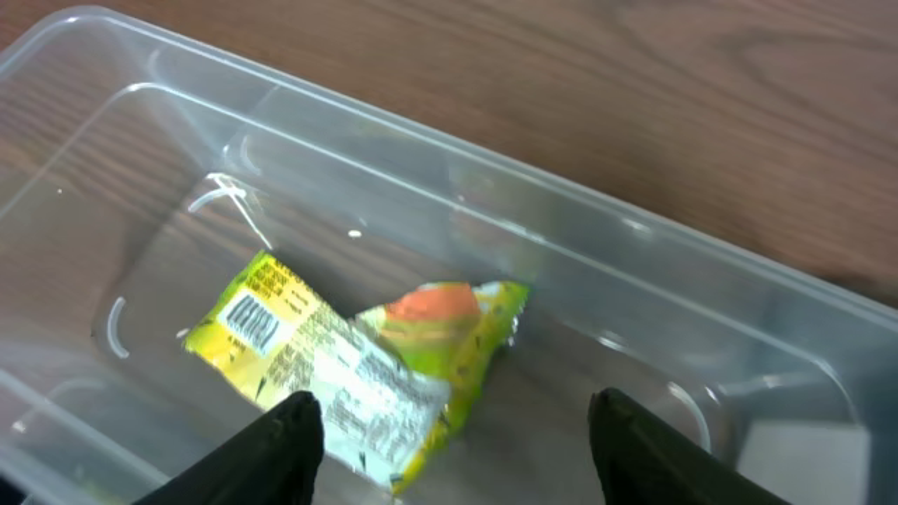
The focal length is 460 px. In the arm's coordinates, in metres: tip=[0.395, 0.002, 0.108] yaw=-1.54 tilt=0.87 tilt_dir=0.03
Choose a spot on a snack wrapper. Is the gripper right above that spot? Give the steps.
Snack wrapper: at (390, 366)
Where the gripper would land: (449, 433)
Error right in the picture ≈ -0.023 m
Error up in the picture ≈ 0.025 m
Picture right, in the arm's axes = (cos(yaw), sin(yaw)) = (cos(-1.54), sin(-1.54)) = (0.031, -1.000)
Picture up, in the arm's axes = (-sin(yaw), cos(yaw)) = (1.000, 0.031)
Move = error right × picture right + error up × picture up = -0.023 × (0.031, -1.000) + 0.025 × (1.000, 0.031) = (0.024, 0.024) m
Goal = tip + move = (0.395, 0.002) + (0.024, 0.024) = (0.419, 0.026) m
Length of the move = √(0.024² + 0.024²) = 0.034 m
Lined up (within 0.02 m)? 0.034 ≥ 0.02, so no
